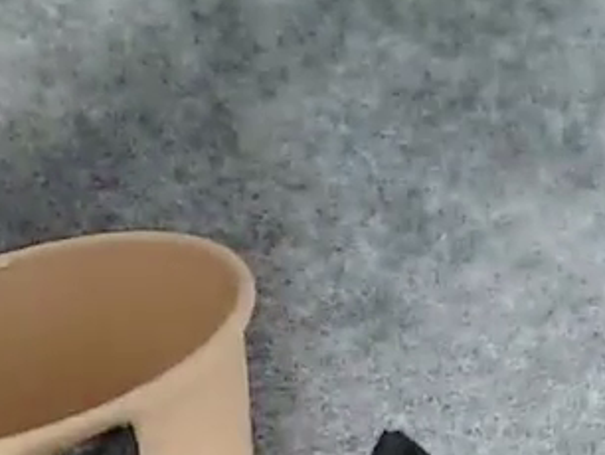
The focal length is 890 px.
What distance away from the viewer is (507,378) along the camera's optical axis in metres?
0.194

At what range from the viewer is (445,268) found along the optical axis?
18.6 centimetres

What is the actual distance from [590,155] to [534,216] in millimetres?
15

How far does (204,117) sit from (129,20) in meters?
0.022

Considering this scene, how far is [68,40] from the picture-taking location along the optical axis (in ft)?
0.539

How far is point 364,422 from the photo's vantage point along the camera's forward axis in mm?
192

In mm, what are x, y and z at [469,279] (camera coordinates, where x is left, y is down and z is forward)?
(-34, 11, 187)

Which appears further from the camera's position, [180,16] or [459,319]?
[459,319]

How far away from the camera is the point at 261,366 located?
0.186m

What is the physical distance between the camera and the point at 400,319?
0.615ft

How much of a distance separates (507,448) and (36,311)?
0.348 feet

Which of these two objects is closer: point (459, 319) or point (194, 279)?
point (194, 279)

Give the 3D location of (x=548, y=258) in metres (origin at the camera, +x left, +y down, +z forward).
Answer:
(-0.049, 0.007, 0.189)

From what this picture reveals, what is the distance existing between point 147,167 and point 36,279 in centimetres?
3.1

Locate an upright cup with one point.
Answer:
(40, 414)

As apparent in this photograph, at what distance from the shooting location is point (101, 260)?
167 mm

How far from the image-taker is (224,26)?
0.168 metres

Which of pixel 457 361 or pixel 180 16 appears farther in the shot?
pixel 457 361
